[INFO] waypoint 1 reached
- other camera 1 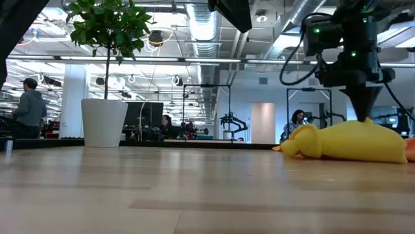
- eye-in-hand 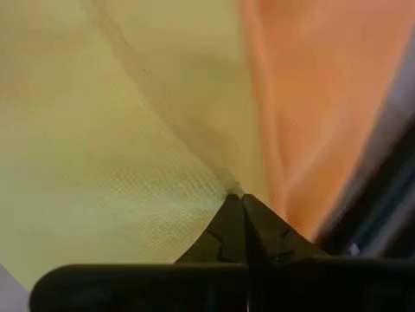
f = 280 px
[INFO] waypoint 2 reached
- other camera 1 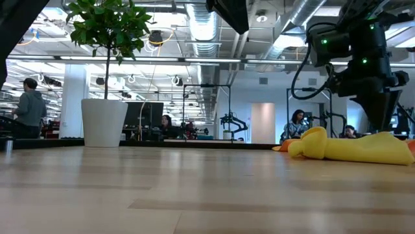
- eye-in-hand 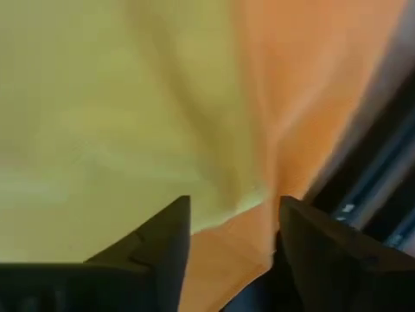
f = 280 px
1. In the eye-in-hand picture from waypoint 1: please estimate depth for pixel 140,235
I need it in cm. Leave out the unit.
15.3
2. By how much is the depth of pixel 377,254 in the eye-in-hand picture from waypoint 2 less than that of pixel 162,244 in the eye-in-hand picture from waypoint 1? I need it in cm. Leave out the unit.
8.9
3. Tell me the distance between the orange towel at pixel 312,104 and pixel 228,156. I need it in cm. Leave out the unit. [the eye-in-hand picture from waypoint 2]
5.3
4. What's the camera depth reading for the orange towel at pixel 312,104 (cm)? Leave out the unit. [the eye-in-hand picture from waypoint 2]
15.1
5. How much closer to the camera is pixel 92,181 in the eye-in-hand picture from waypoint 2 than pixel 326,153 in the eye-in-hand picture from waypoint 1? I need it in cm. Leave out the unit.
2.7
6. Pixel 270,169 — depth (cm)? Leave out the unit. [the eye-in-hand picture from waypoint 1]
17.0
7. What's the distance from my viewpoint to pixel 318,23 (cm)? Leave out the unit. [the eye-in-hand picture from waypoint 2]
13.9
